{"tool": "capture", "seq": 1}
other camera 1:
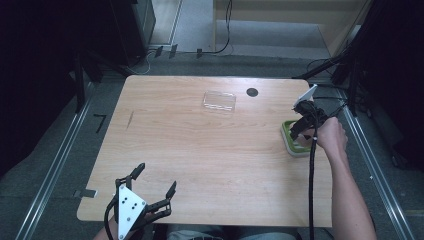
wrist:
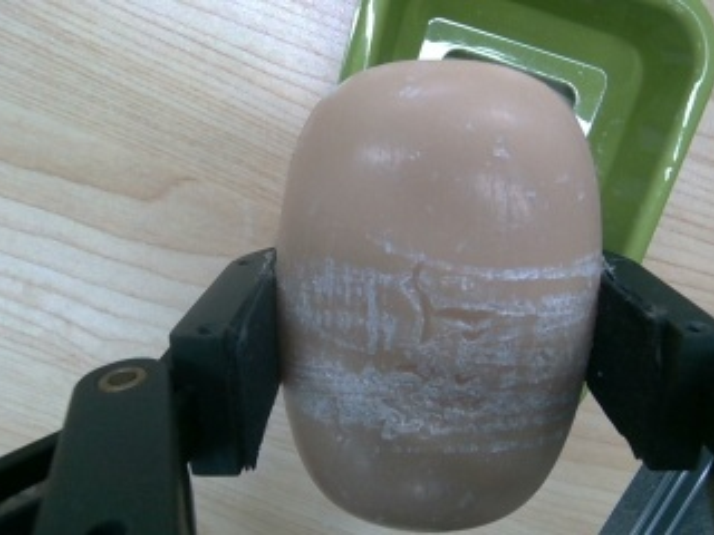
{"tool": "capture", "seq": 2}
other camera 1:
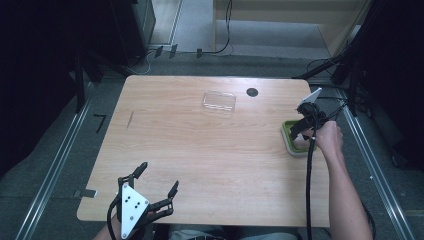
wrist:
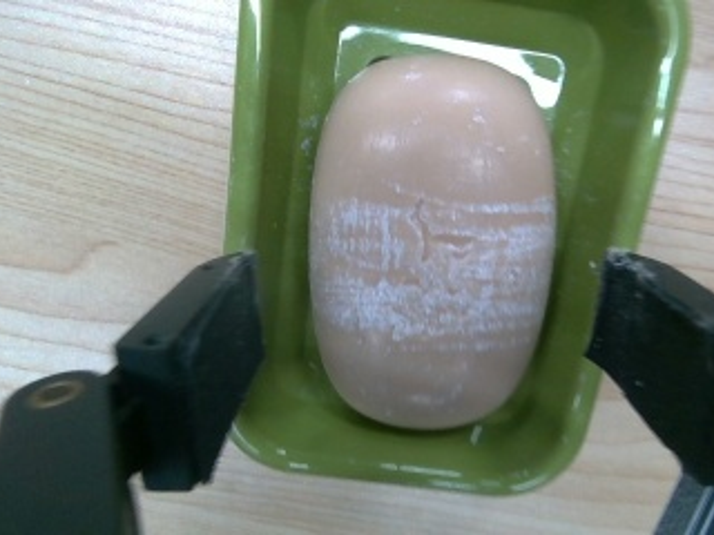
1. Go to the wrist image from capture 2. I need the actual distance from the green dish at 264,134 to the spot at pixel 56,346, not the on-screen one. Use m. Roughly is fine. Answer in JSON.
{"result_m": 0.10}
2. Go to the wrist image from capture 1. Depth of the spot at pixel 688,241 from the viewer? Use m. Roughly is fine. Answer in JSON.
{"result_m": 0.16}
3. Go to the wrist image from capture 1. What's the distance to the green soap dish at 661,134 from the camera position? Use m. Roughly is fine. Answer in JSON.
{"result_m": 0.13}
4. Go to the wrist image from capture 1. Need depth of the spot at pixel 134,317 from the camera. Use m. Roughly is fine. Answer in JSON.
{"result_m": 0.18}
